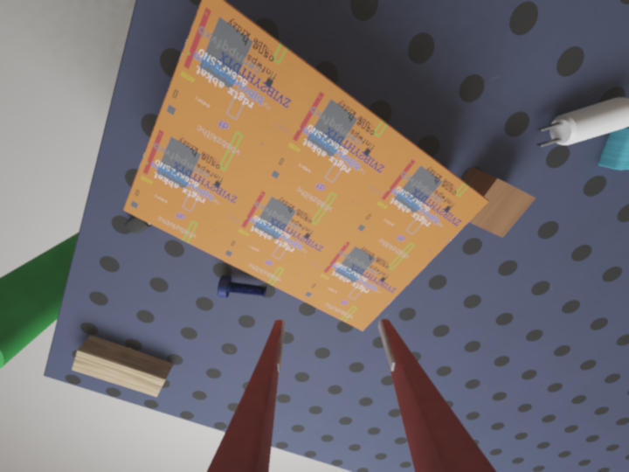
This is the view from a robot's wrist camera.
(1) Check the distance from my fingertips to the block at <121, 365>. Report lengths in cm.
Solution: The fingertips are 32.7 cm from the block at <121, 365>.
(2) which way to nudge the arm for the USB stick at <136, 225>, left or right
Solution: Pretty sure it's left.
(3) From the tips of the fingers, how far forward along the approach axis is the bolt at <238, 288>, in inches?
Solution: Around 5.4 in to go.
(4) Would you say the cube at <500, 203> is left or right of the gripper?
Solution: right
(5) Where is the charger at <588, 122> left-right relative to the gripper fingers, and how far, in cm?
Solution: Estimate: 20.2 cm to the right.
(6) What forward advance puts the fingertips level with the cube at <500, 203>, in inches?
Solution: Roughly 4.4 in.
